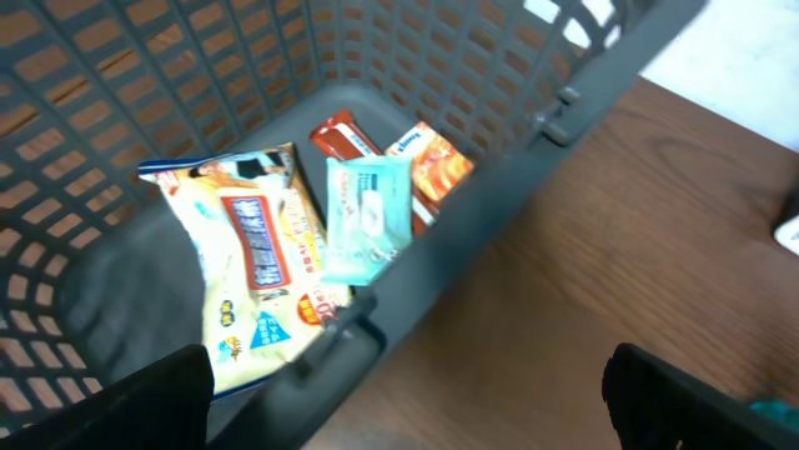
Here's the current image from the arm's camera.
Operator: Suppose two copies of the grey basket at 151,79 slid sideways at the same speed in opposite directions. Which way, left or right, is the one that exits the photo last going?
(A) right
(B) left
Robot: A
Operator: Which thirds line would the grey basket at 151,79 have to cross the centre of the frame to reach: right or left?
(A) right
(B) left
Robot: A
